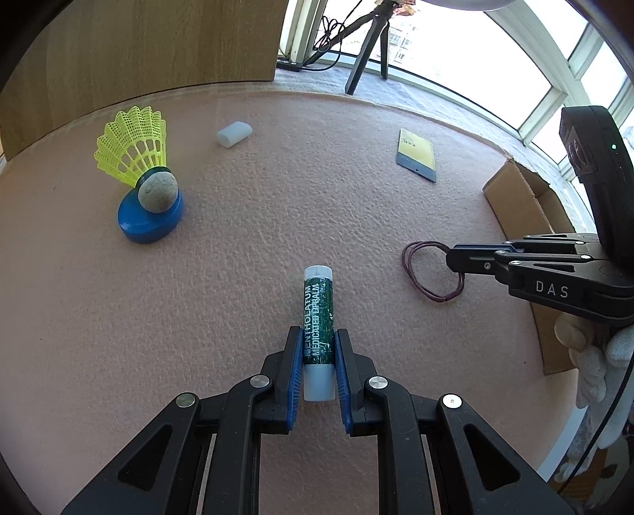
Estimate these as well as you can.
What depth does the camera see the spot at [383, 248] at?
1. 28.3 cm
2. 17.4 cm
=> 2.
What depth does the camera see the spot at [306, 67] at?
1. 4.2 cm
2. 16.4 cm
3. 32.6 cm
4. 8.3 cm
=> 3.
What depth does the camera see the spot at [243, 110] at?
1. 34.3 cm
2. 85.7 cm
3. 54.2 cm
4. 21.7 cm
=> 4.
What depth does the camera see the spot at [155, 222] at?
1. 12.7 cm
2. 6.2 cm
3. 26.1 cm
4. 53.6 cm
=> 1.
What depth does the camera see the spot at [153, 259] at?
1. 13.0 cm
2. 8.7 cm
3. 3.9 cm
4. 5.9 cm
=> 1.
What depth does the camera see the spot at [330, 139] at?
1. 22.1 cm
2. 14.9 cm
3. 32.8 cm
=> 1.
